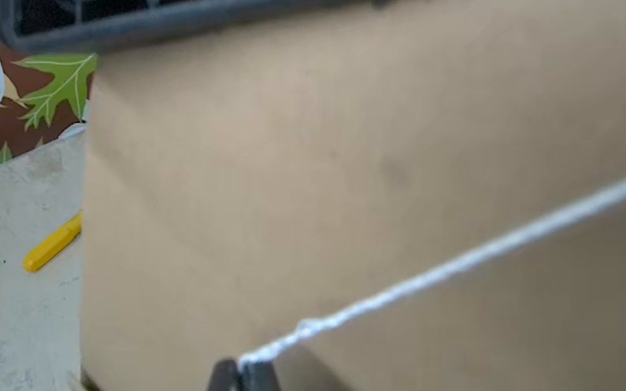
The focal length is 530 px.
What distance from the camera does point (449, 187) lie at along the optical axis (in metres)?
0.079

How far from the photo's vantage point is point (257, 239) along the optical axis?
4.09 inches

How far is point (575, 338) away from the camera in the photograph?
0.080 meters

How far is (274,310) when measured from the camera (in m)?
0.110

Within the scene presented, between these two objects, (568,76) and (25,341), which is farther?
(25,341)

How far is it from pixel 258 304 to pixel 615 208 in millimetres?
66

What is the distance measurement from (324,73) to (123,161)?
0.198 feet

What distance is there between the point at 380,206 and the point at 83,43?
55 mm

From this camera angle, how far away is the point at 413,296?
0.091 metres

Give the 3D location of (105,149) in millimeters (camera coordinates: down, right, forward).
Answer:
(-10, -49, 120)

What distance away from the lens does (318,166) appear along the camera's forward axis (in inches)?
3.49

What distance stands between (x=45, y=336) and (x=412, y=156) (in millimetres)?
482

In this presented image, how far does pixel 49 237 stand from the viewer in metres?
0.532

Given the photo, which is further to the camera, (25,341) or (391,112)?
(25,341)

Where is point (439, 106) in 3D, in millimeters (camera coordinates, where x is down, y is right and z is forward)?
(-12, 17, 74)

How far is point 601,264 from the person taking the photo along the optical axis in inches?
2.89

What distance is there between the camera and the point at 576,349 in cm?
8.1

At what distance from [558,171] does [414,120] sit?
18mm

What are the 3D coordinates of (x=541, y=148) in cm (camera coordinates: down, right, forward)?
(-0.6, 2.8, 7.0)

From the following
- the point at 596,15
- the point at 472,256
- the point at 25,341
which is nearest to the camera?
the point at 596,15

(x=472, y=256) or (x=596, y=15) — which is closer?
(x=596, y=15)

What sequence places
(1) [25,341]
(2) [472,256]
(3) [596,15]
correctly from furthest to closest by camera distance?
(1) [25,341] → (2) [472,256] → (3) [596,15]

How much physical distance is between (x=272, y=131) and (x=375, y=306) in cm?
3.2
